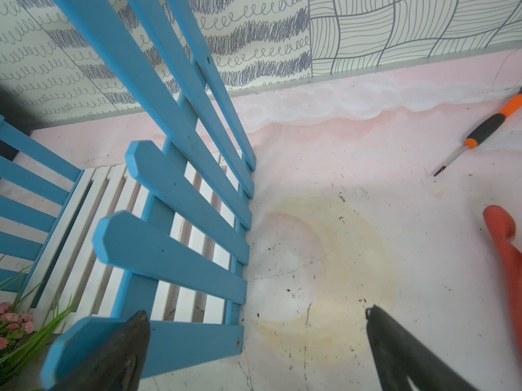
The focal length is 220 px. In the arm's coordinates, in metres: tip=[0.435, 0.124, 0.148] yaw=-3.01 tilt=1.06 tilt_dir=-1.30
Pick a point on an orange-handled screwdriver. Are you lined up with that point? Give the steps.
Orange-handled screwdriver: at (491, 127)
Spot straight below the gripper: (291, 339)
Gap right in the image: about 0.220 m
Gap up in the image: about 0.170 m
Image right, in the arm's axes = (cos(yaw), sin(yaw)) = (cos(-3.01), sin(-3.01)) = (-0.991, -0.131)
Image up, in the arm's axes = (-sin(yaw), cos(yaw)) = (0.131, -0.991)
Move = gap right * image right + gap up * image up = 0.220 * (-0.991, -0.131) + 0.170 * (0.131, -0.991) = (-0.196, -0.197) m
Goal = tip + move = (0.435, 0.124) + (-0.196, -0.197) = (0.239, -0.073) m
Length of the move = sqrt((-0.196)^2 + (-0.197)^2) = 0.278 m
Lined up (within 0.02 m)? 0.278 >= 0.02, so no
